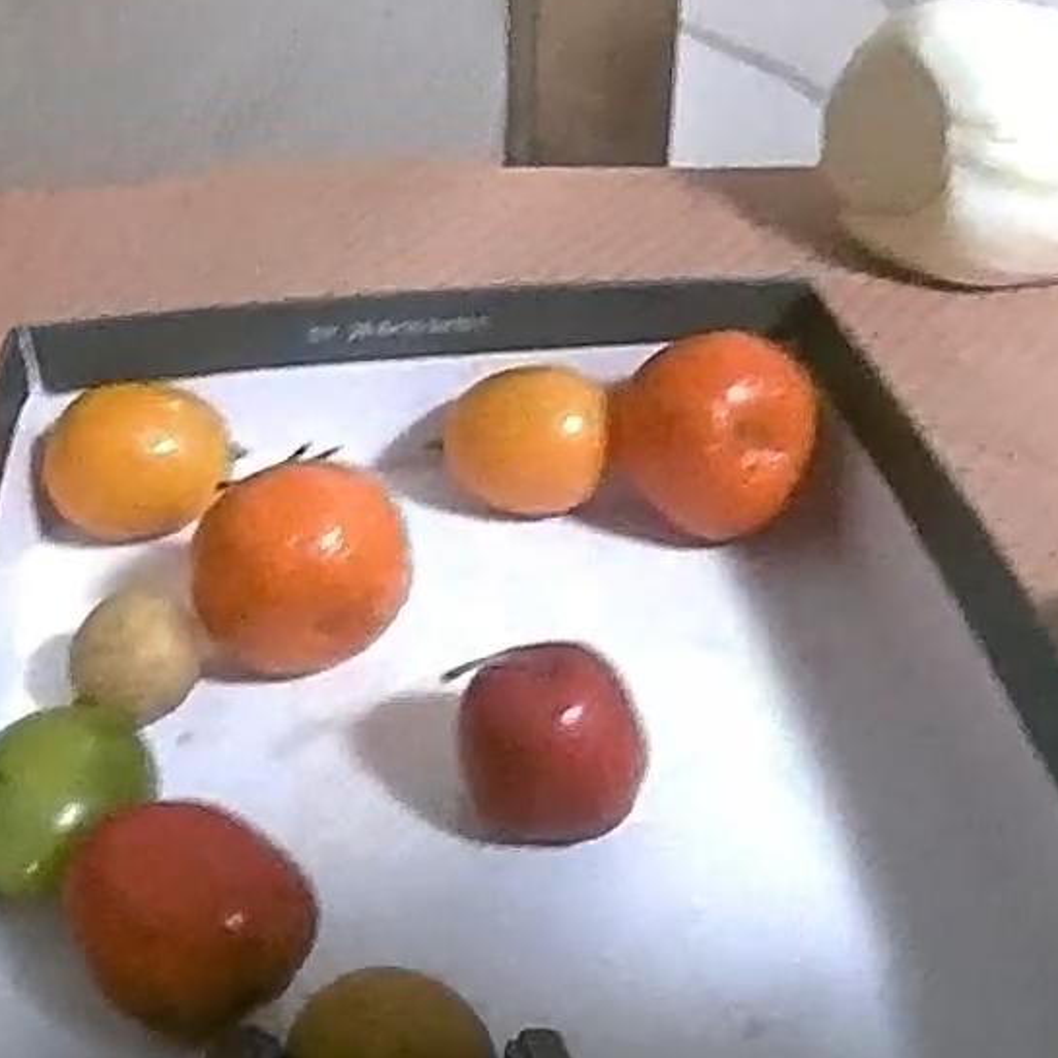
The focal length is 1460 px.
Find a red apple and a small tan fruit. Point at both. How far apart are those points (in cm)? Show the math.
Red apple: pixel (548, 742), depth ≈ 21.9 cm
Small tan fruit: pixel (132, 653), depth ≈ 24.6 cm
Gap in the image plane ≈ 6.9 cm
Depth gap = 24.6 - 21.9 = 2.7 cm
Total distance = √(gap in the image plane² + depth gap²) = √(6.9² + 2.7²) = 7.4 cm
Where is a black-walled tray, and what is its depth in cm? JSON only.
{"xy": [958, 567], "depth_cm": 23.7}
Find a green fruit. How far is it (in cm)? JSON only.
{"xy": [49, 798], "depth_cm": 21.3}
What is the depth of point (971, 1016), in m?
0.205
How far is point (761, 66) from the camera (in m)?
0.532
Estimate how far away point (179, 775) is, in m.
0.247
